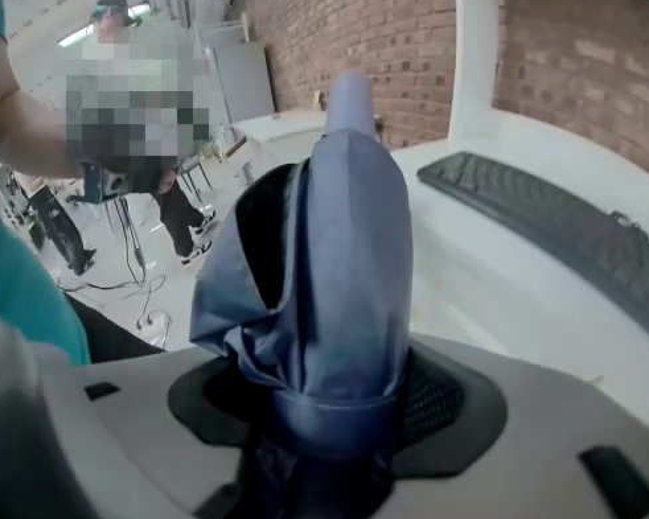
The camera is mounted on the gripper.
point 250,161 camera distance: 146.0 centimetres
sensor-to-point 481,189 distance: 17.8 centimetres
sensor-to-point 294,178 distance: 8.0 centimetres
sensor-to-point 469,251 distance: 15.1 centimetres
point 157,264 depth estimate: 139.2 centimetres
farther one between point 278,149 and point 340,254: point 278,149
